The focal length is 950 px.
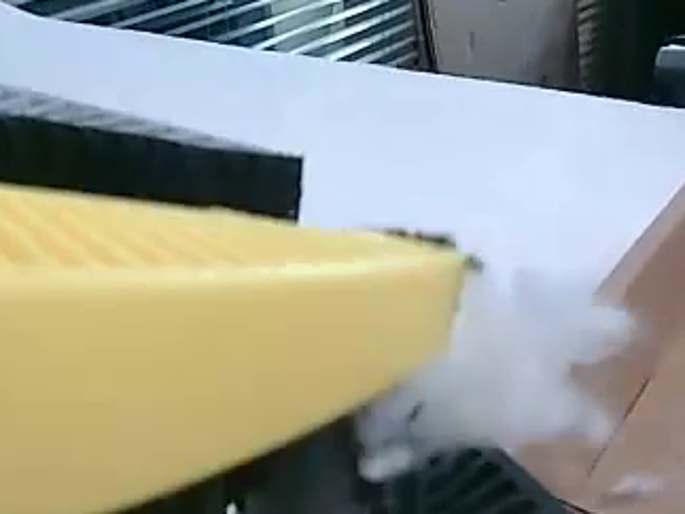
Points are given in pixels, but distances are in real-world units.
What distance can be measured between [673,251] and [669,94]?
0.55m

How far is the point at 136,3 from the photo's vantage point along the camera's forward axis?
1.03m

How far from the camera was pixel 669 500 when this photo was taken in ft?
0.70

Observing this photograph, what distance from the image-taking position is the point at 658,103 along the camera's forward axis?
0.77 metres

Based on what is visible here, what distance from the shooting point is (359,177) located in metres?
0.40

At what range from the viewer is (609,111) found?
0.46 m

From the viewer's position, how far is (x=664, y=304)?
0.25m

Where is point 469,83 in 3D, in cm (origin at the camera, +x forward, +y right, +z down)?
(50.7, 6.7, -9.2)

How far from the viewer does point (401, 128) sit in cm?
45.2

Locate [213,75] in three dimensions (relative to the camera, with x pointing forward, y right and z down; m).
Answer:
(0.544, -0.074, -0.103)

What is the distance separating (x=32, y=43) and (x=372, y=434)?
1.889 ft

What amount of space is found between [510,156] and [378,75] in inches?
5.46

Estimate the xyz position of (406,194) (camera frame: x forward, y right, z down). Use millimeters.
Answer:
(383, 25, -25)

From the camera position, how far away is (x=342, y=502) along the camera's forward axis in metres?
0.12

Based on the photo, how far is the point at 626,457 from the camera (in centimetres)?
22.8

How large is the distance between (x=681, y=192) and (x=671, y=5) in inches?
55.14
